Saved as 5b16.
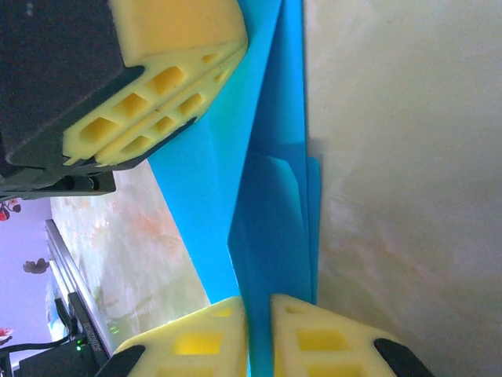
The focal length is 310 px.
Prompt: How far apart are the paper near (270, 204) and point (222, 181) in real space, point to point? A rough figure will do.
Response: about 25 millimeters

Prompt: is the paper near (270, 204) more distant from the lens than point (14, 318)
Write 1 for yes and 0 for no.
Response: 0

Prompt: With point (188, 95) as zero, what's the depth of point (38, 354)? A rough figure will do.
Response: about 214 millimeters

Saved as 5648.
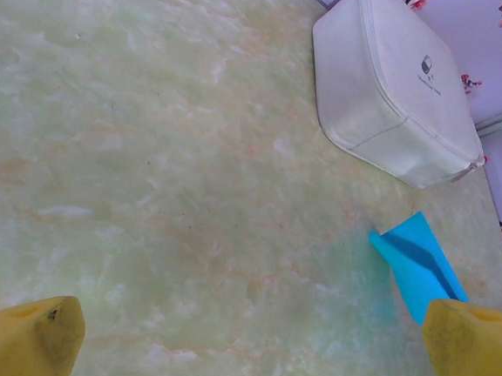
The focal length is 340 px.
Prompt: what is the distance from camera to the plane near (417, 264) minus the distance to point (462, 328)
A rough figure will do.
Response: about 263 millimeters

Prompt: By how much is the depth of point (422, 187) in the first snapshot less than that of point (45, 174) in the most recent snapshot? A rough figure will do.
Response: 154 millimeters

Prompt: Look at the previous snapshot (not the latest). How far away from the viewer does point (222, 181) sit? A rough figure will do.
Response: about 109 millimeters

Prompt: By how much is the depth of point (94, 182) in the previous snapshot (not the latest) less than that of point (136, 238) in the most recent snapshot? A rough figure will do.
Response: 109 millimeters

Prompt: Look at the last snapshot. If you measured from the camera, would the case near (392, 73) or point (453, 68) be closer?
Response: the case near (392, 73)

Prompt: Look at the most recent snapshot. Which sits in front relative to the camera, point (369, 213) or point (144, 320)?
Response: point (144, 320)

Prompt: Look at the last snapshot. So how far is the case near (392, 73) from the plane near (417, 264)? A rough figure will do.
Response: about 213 millimeters

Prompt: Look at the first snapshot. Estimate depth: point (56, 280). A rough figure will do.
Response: about 523 millimeters

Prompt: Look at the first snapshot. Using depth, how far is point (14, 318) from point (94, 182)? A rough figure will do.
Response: about 623 millimeters

